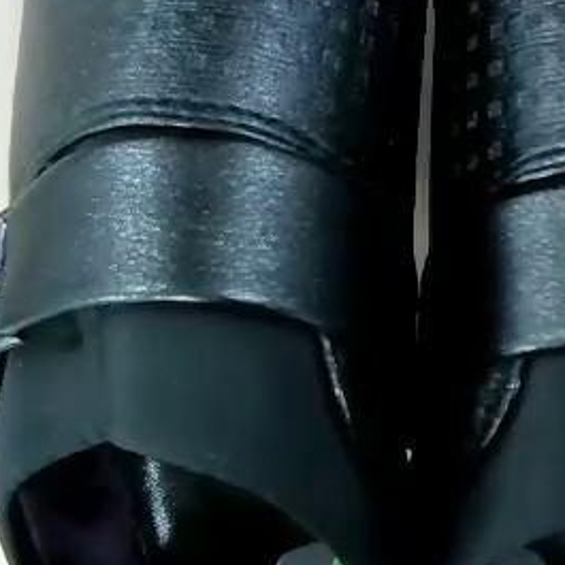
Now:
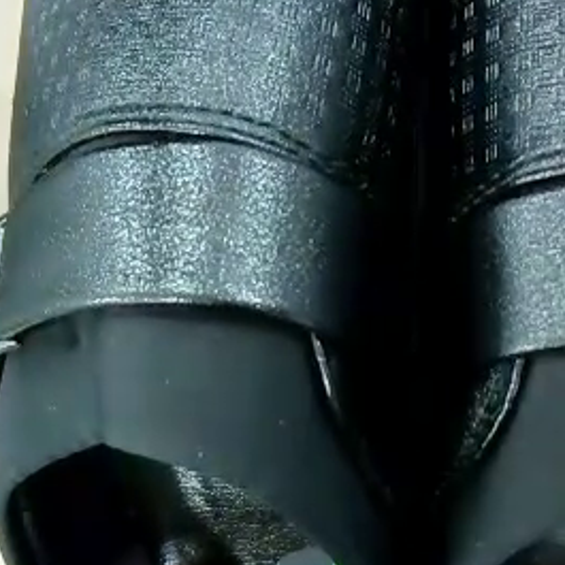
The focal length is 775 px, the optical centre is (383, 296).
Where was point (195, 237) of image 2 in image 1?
moved
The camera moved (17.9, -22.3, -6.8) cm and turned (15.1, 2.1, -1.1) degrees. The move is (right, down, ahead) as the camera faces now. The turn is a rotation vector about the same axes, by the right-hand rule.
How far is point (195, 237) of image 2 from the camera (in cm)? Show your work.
Match in image 1: it moved, so can't triangulate
Depth by eye ≈ 10.4 cm
